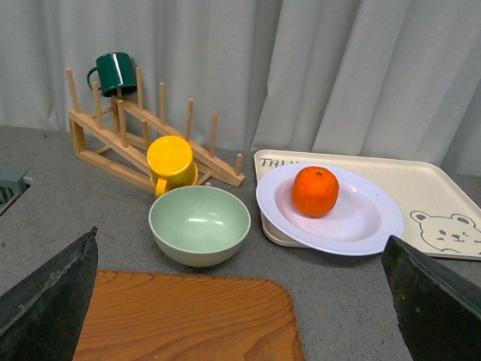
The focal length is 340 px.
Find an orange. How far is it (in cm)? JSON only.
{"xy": [315, 188], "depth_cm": 52.5}
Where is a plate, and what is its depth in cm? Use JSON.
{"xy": [365, 216], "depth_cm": 57.3}
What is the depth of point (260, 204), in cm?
53.7
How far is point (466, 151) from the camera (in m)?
0.720
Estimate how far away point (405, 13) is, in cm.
57.2
